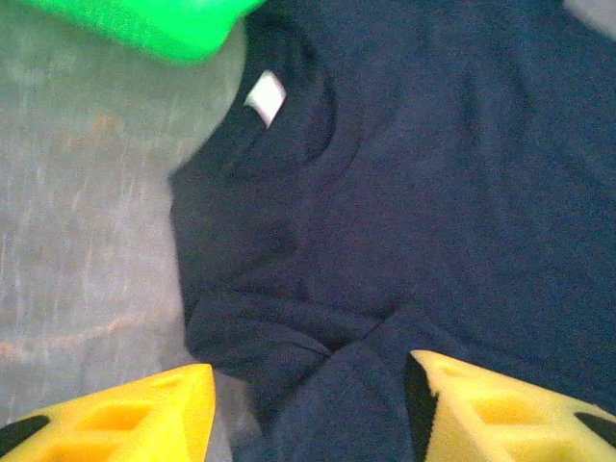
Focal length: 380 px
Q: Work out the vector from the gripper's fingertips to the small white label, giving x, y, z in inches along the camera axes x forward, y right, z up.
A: (7.3, -1.1, 5.3)
